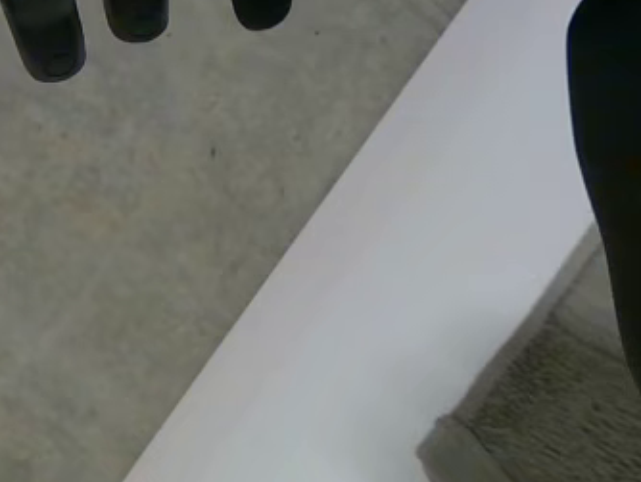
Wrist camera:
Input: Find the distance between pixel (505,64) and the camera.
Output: 51.6 cm.
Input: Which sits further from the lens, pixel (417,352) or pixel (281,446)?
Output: Pixel (281,446).
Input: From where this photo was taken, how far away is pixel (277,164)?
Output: 64.2 cm.
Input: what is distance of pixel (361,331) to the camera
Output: 44.9 cm.
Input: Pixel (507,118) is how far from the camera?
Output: 46.6 cm.
